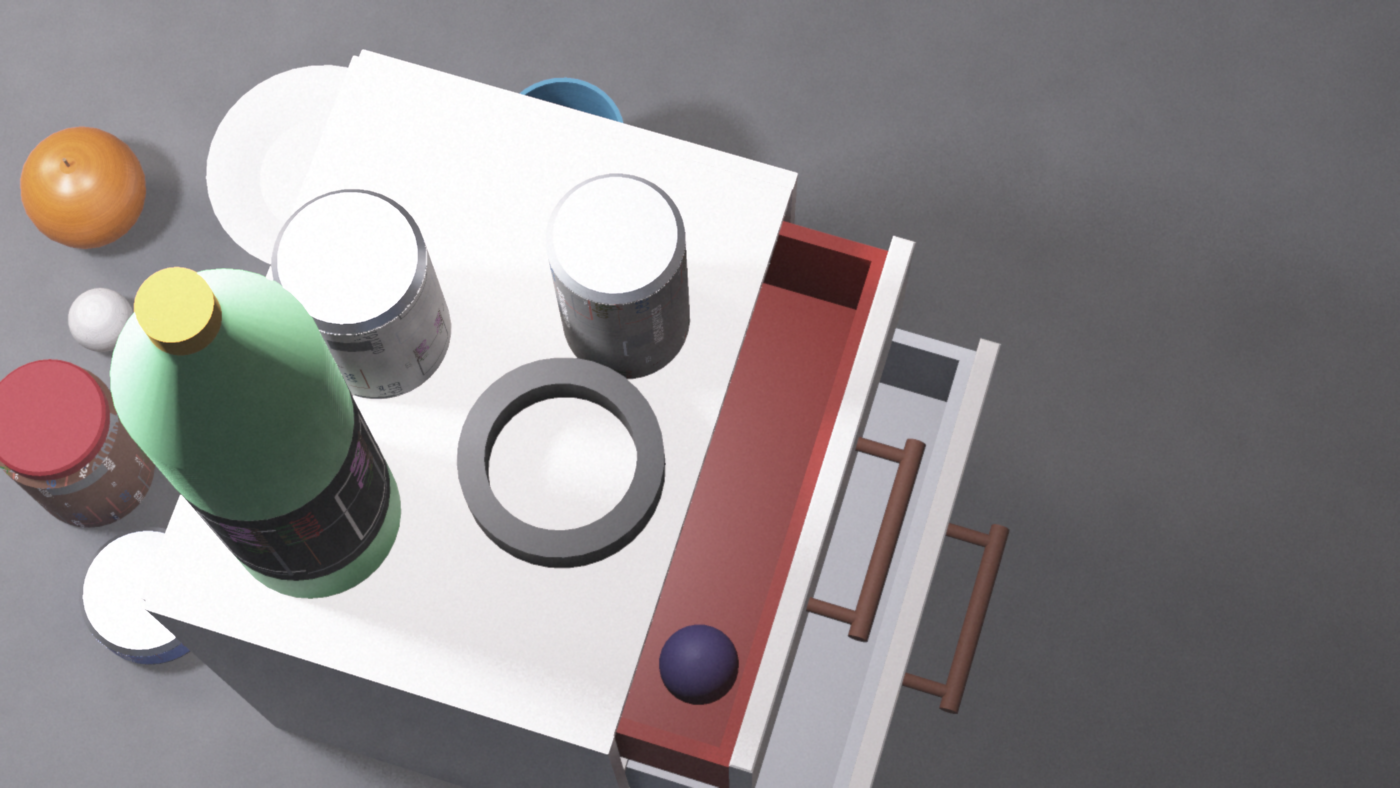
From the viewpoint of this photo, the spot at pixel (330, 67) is 1.6 metres away.
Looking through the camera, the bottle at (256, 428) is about 0.9 metres away.
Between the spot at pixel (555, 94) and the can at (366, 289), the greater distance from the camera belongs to the spot at pixel (555, 94).
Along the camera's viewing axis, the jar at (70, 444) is 1.4 metres out.
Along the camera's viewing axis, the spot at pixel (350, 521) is 1.1 metres out.
